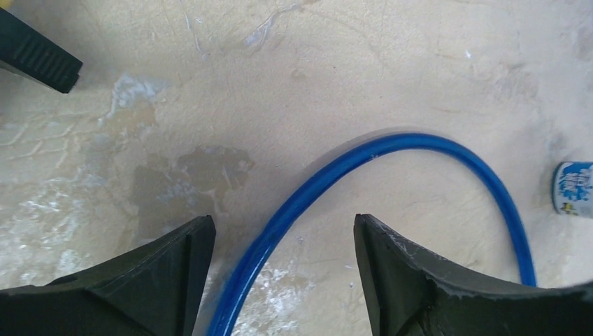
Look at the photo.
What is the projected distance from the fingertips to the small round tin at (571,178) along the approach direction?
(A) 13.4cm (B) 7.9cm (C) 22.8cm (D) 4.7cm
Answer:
(A) 13.4cm
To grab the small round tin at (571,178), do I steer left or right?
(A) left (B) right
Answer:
(B) right
